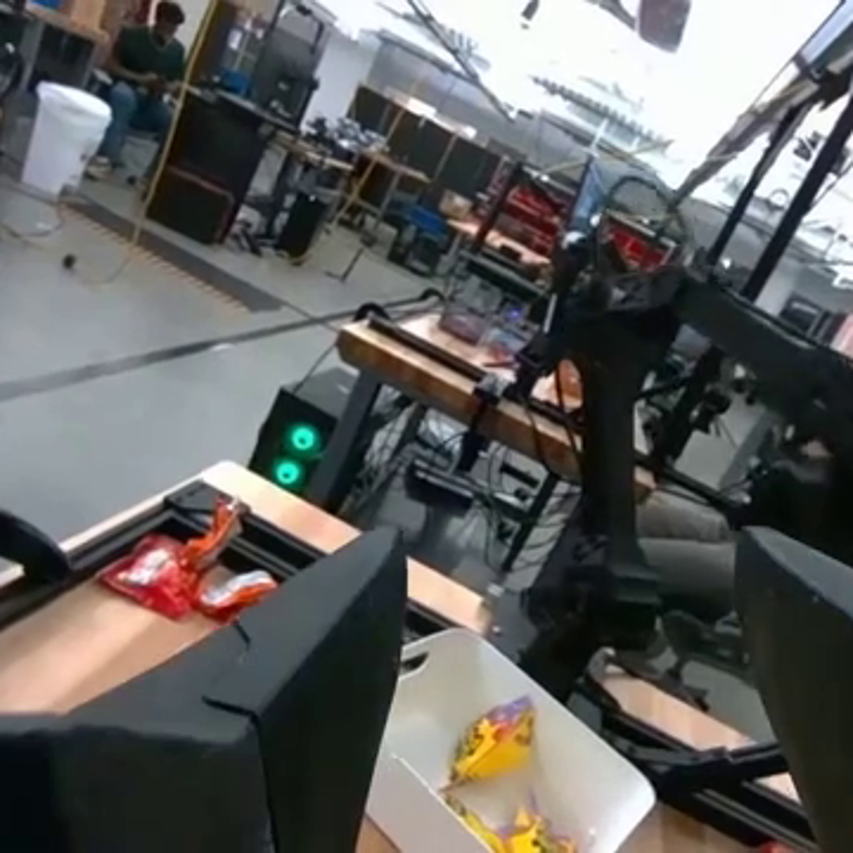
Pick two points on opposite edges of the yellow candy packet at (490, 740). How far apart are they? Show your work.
Real size ≈ 4.4 cm
Endpoints: (482, 716), (502, 774)
Apparent size = √((502 - 482)² + (774 - 716)²) = 61 px
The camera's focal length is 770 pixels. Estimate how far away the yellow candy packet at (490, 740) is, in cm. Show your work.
Distance from the camera = focal length · real size / apparent size = 770 · 4.4 / 61 = 55.5 cm
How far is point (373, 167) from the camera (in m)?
5.315
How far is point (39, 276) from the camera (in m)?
3.561
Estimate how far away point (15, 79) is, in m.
4.427
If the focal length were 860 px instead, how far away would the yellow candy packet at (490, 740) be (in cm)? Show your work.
Distance from the camera = focal length · real size / apparent size = 860 · 4.4 / 61 = 62.0 cm
